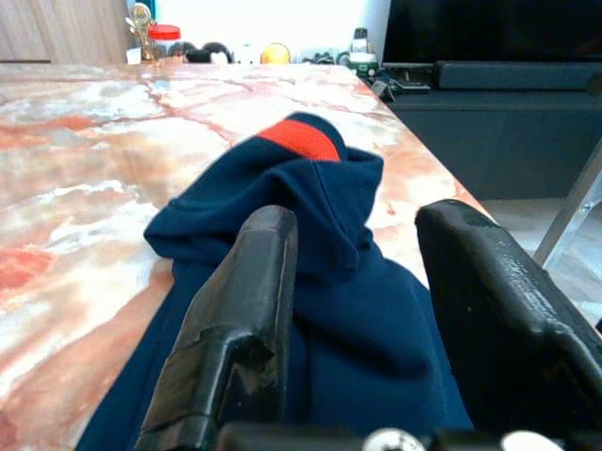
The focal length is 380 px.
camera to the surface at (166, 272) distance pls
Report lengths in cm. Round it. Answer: Approximately 23 cm.
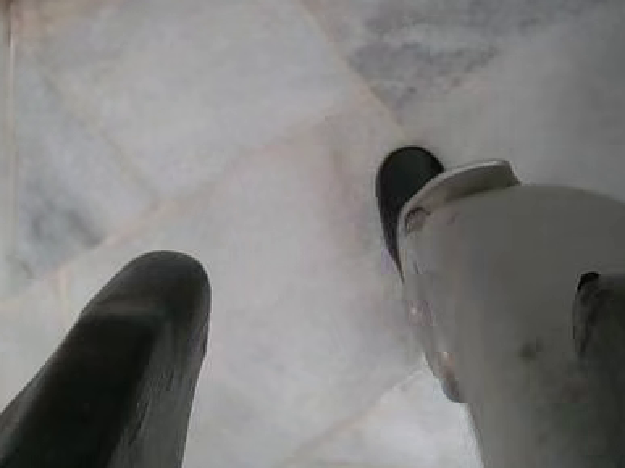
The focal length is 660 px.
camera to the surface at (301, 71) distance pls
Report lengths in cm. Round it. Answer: Approximately 62 cm.
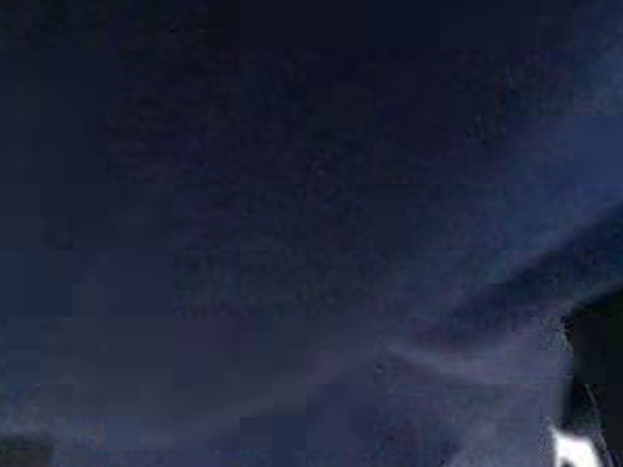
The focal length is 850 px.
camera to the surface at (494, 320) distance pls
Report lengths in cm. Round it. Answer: Approximately 8 cm.
